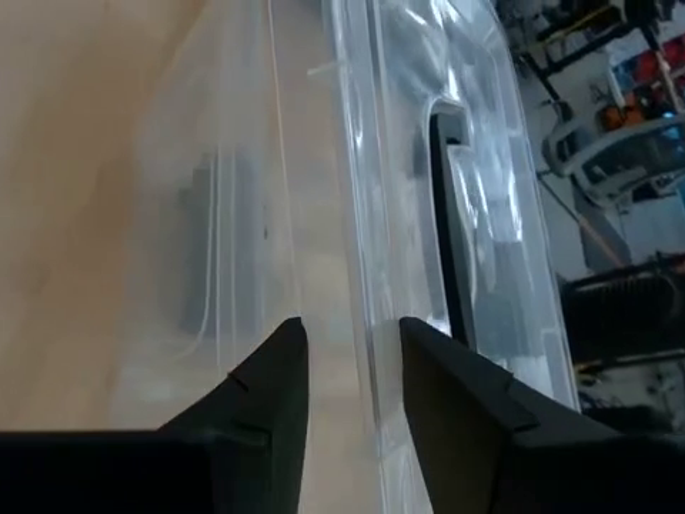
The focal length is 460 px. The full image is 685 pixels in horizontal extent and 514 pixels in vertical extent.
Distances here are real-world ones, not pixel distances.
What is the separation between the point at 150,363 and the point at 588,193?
309.6cm

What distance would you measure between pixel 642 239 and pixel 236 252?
162.70 inches

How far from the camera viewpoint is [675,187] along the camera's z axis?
3654 mm

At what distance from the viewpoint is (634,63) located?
13.197 feet

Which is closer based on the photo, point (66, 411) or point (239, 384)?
point (239, 384)

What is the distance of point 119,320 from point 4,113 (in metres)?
0.122

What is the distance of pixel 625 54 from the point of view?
4089 millimetres

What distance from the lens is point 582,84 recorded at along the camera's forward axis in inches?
168.67

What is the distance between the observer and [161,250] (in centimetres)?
26.9

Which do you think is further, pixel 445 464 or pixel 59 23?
pixel 59 23

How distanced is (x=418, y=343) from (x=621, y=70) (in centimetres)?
485.9

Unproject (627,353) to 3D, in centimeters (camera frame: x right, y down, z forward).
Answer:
(53.7, 18.3, 91.1)

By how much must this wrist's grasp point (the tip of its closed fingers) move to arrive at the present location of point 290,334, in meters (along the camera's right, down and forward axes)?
(-0.013, -0.003, -0.016)

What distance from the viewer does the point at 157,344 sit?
0.251m

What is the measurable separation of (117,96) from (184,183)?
0.215 feet

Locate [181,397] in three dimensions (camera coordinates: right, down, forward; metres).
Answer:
(-0.090, 0.078, 0.253)

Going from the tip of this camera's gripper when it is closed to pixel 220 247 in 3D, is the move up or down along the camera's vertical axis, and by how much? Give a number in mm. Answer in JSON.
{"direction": "up", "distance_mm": 25}

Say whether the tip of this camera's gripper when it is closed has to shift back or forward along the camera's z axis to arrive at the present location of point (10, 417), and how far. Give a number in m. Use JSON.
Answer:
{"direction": "forward", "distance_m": 0.082}

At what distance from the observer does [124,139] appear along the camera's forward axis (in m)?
0.272

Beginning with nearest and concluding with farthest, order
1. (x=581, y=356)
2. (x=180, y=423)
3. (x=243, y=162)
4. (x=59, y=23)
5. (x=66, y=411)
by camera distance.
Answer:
(x=180, y=423)
(x=66, y=411)
(x=59, y=23)
(x=243, y=162)
(x=581, y=356)

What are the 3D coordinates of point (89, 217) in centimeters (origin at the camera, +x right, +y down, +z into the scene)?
(-13.8, -2.1, 24.2)

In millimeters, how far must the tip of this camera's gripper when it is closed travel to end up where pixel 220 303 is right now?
196

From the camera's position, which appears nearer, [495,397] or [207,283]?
[495,397]

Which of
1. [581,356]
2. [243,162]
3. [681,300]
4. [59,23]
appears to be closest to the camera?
[59,23]

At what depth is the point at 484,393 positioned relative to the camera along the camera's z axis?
0.231 ft

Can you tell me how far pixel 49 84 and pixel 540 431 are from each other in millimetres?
291

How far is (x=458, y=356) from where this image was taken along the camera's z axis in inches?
3.34
